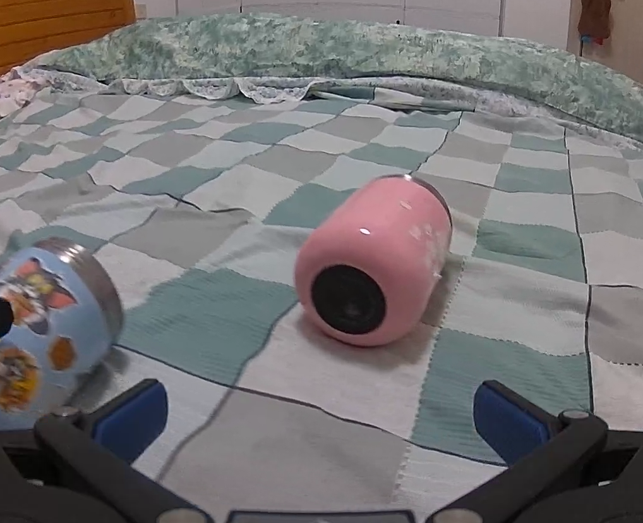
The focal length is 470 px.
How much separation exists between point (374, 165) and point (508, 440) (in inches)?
19.39

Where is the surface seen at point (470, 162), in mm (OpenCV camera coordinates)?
(202, -135, 608)

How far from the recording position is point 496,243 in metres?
0.391

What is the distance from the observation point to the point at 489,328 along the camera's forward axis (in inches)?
11.27

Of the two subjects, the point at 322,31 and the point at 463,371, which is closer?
the point at 463,371

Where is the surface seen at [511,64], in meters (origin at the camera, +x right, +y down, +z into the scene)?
(0.378, -0.394, 0.823)

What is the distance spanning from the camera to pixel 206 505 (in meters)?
0.173

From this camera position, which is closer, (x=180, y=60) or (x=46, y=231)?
(x=46, y=231)

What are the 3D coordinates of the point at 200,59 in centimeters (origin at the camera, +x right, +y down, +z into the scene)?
(-31.3, -52.5, 111.2)

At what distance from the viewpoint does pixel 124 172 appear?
55.7cm

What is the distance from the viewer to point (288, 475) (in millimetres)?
190

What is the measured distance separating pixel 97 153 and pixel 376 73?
566mm

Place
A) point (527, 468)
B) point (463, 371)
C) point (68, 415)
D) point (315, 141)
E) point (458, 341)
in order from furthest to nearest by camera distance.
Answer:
point (315, 141) > point (458, 341) > point (463, 371) > point (68, 415) > point (527, 468)

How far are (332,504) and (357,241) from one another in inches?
5.31

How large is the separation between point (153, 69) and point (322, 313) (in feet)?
3.616

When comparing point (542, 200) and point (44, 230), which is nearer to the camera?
point (44, 230)

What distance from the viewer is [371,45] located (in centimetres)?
93.7

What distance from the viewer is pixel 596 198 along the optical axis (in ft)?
1.550

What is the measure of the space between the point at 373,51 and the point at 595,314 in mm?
809

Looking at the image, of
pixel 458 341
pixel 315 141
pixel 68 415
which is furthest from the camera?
pixel 315 141

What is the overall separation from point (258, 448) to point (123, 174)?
45.0 centimetres

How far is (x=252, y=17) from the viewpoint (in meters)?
1.203

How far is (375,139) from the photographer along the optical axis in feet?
2.211
